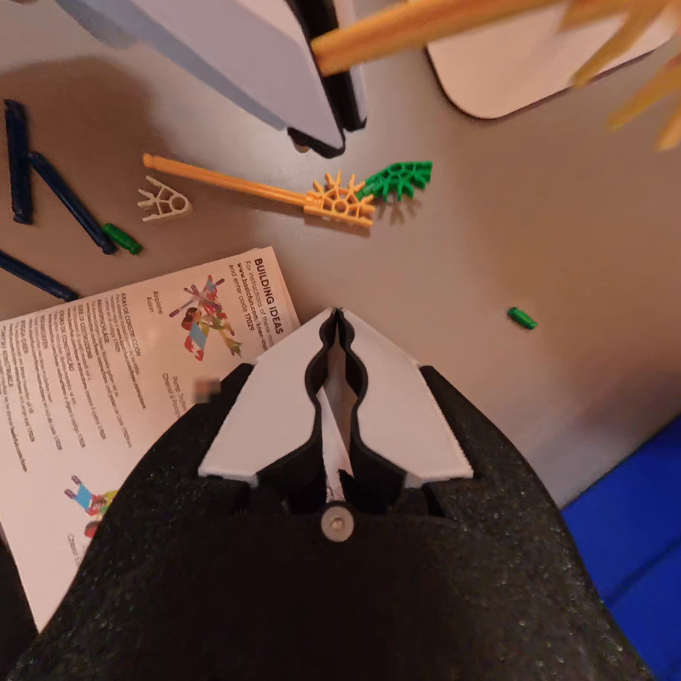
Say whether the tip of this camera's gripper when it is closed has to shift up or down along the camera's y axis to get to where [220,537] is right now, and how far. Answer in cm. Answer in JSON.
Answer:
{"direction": "down", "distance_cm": 4.9}

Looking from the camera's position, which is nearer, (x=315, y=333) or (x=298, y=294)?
(x=315, y=333)

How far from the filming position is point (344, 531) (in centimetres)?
5.2

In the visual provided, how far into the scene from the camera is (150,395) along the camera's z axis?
13.7 centimetres

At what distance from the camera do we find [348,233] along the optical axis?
16.1 centimetres

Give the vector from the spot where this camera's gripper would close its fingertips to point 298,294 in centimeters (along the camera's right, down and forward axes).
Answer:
(-2.4, -1.1, 0.7)

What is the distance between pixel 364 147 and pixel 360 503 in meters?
0.20

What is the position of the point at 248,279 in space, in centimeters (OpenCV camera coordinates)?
(-4.6, -3.1, 14.5)

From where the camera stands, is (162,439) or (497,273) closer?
(162,439)

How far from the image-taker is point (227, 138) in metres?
0.15

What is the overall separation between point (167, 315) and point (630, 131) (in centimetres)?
29.4

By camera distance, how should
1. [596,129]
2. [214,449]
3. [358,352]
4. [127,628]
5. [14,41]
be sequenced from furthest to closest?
[596,129] > [14,41] > [358,352] > [214,449] > [127,628]

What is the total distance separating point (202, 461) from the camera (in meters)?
0.07

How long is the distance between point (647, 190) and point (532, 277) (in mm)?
97

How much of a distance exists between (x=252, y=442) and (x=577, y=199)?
0.23 m

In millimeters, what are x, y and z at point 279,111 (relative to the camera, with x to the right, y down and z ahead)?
(-14, -51, 64)

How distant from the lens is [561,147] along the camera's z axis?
0.572ft

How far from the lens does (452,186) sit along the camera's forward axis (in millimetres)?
167

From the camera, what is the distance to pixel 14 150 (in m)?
0.13

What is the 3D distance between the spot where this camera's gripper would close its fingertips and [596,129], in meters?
0.20

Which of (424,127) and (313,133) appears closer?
(313,133)

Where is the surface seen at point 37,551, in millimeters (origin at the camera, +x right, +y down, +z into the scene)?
(-136, 95, 128)

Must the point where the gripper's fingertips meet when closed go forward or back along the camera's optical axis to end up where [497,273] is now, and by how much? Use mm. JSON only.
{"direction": "forward", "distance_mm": 21}

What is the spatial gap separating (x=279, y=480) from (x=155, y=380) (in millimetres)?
104

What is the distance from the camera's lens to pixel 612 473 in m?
0.19

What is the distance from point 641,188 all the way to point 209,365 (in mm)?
283

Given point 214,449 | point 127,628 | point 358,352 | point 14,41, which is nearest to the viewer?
point 127,628
